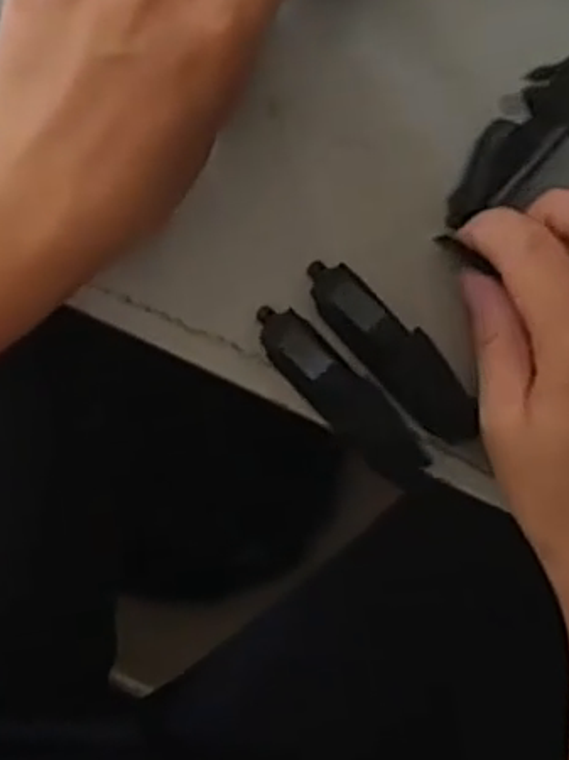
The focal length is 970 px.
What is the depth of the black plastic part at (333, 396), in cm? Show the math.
Endpoints: (258, 310), (425, 478)
True span ~ 8.3 cm
Span in the image = sqrt((425 - 258)**2 + (478 - 310)**2) = 237 px
Distance = focal length * true span / span in the image = 970 * 8.3 / 237 = 34.0 cm
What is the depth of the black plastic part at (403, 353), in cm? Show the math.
Endpoints: (314, 261), (476, 438)
True span ~ 8.5 cm
Span in the image = sqrt((476 - 314)**2 + (438 - 261)**2) = 240 px
Distance = focal length * true span / span in the image = 970 * 8.5 / 240 = 34.4 cm
